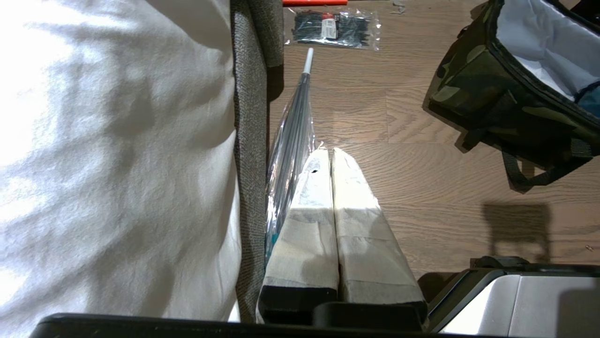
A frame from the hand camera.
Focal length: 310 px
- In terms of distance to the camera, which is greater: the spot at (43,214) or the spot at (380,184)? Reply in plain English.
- The spot at (380,184), I'd say.
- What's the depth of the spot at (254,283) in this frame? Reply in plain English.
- The spot at (254,283) sits about 40.3 cm away.
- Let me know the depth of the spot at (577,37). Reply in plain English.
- I'd estimate 56.0 cm.
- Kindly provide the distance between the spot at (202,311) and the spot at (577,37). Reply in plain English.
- About 76.4 cm, straight-line.
